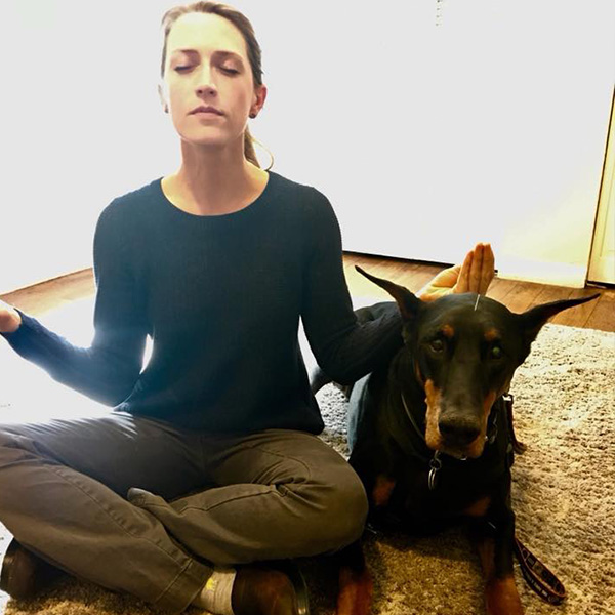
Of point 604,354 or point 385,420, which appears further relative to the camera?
point 604,354

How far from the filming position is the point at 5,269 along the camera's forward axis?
3.14 m

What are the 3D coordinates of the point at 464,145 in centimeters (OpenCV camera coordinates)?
(86, -89, 355)

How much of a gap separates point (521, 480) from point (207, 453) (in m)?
0.82

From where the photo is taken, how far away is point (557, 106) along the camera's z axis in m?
3.27

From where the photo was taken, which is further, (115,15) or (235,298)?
(115,15)

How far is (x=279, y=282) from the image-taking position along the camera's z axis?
134 centimetres

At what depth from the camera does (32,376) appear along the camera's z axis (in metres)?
2.20

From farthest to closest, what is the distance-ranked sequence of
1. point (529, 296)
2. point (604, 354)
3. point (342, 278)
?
point (529, 296) → point (604, 354) → point (342, 278)

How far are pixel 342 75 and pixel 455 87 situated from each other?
654 mm

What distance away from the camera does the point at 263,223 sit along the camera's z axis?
134 cm

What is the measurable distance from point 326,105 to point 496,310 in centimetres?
288

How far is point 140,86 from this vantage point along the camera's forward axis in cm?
380

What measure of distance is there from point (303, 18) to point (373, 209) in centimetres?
115

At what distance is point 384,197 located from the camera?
3881mm

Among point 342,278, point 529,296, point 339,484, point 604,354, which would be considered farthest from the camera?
point 529,296

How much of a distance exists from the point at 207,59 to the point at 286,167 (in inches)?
111

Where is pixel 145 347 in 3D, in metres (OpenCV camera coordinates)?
(-0.37, 0.09, 1.46)

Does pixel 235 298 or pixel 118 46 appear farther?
pixel 118 46

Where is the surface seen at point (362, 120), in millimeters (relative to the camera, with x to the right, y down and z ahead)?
(319, -1088, 3779)

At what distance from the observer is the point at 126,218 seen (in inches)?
53.2

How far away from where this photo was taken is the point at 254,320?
4.36 feet

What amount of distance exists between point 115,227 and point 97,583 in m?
0.69
